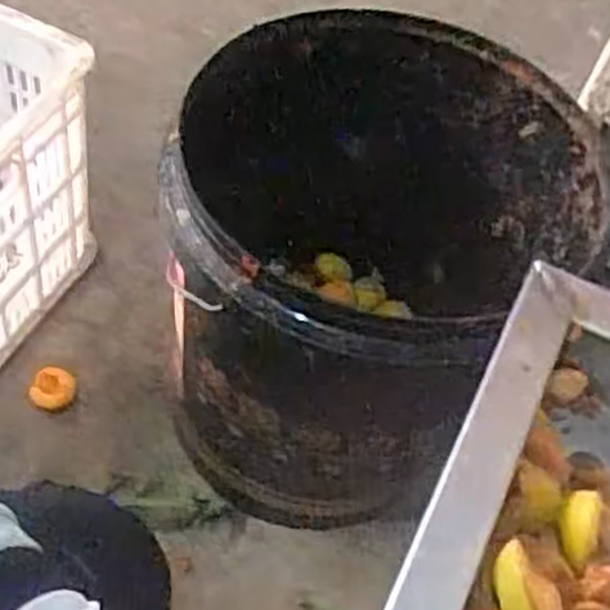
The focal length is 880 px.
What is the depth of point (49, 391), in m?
0.875
